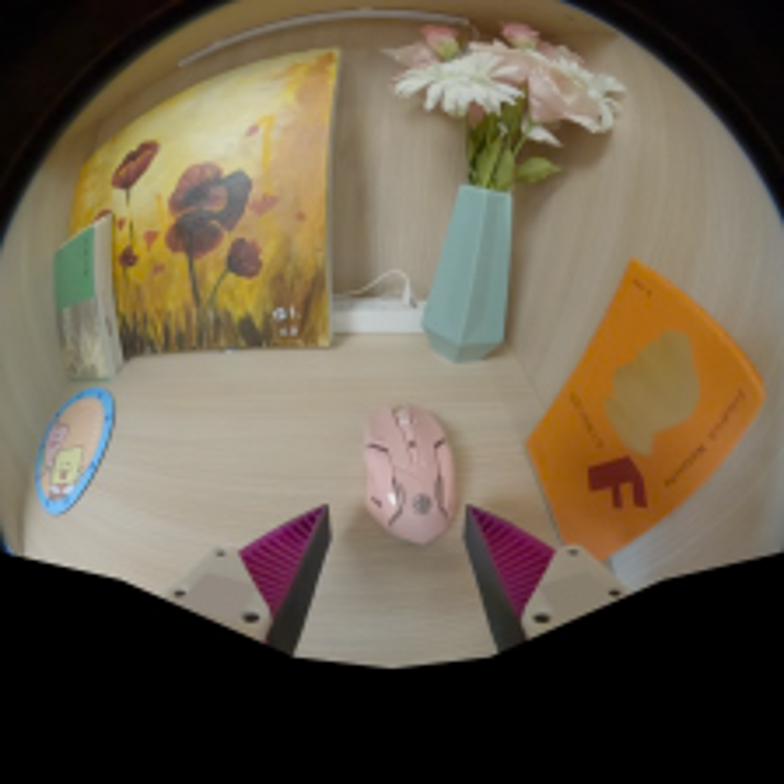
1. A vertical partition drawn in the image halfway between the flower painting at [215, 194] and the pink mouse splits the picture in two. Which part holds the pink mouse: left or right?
right
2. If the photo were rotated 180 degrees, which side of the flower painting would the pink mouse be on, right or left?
left
